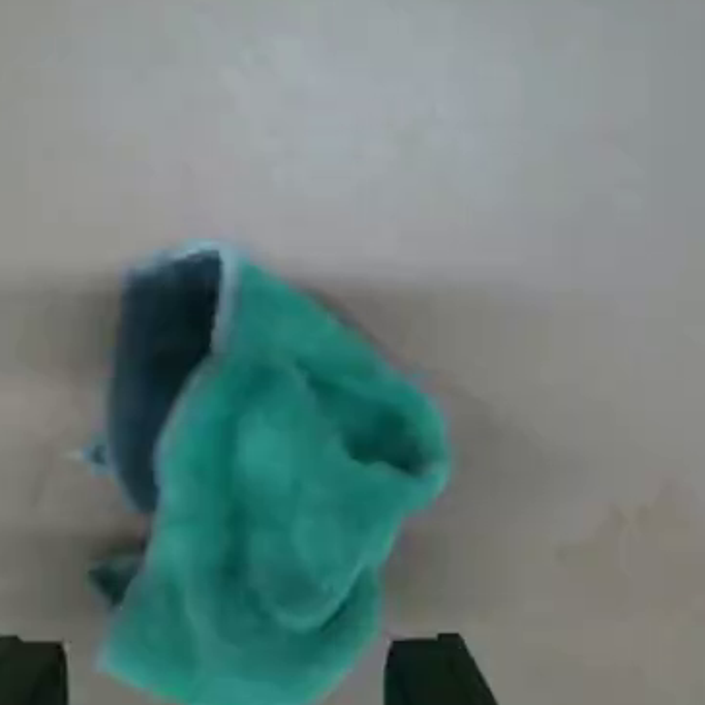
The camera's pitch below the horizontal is 79 degrees.
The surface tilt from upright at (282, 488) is 75 degrees.
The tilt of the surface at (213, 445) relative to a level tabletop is 15 degrees.
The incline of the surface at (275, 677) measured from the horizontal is 8 degrees.
